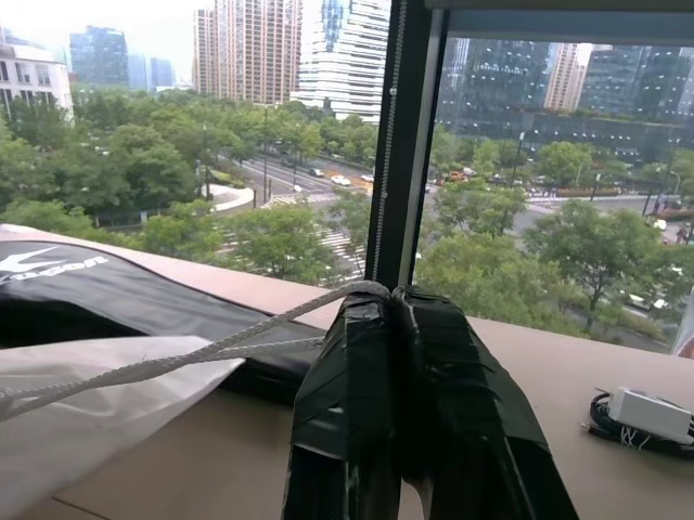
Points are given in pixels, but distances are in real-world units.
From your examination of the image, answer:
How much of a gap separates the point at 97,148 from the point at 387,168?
30.93 inches

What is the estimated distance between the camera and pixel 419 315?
0.076m

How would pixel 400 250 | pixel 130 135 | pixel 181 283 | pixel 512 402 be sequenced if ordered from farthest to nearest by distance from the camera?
pixel 130 135 → pixel 400 250 → pixel 181 283 → pixel 512 402

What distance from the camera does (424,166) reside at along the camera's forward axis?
74.1cm

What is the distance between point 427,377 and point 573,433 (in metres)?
0.383

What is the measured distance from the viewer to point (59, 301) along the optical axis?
0.405m

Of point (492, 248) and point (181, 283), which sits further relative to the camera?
point (492, 248)

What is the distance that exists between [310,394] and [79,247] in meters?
0.653

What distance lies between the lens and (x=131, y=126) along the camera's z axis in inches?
39.67

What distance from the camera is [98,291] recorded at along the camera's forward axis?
45.5cm

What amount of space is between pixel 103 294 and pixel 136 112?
2.287 feet

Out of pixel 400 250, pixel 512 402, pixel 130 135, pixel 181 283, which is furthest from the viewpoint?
pixel 130 135

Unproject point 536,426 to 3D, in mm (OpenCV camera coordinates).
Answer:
(28, 24, 61)

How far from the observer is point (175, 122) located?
3.205ft

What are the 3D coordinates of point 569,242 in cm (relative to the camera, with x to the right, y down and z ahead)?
(45.1, -3.3, 83.2)

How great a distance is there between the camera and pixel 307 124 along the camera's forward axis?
0.898 meters

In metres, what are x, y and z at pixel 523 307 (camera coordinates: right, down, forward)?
(0.382, 0.099, 0.887)

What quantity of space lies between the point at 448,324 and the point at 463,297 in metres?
0.866

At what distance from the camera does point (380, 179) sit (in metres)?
0.718

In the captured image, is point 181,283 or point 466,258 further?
point 466,258

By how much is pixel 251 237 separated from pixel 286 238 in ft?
0.298

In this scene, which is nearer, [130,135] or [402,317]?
[402,317]

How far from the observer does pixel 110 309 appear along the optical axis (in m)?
0.416
